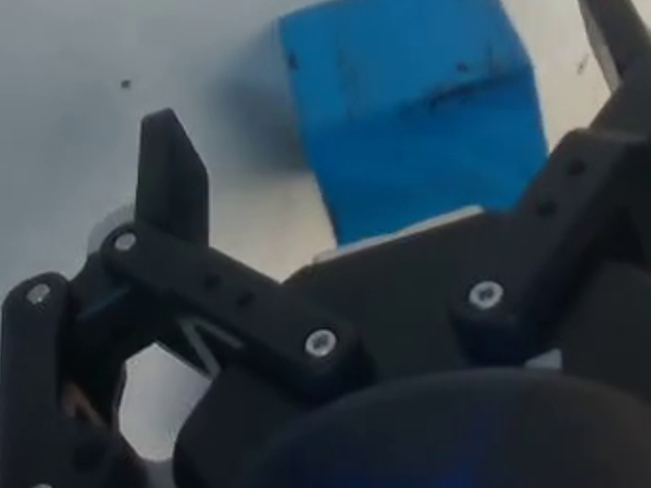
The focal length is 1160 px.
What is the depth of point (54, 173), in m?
0.30
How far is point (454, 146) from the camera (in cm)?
24.6
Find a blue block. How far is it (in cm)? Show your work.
Location: (414, 92)
Endpoints: (297, 128), (531, 70)
Size in pixels = √((531 − 297)² + (128 − 70)²) = 241 px
Physical size ≈ 4.9 cm
Depth = focal length × physical size ÷ size in pixels = 1160 × 4.9 ÷ 241 = 23.6 cm
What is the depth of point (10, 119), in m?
0.29
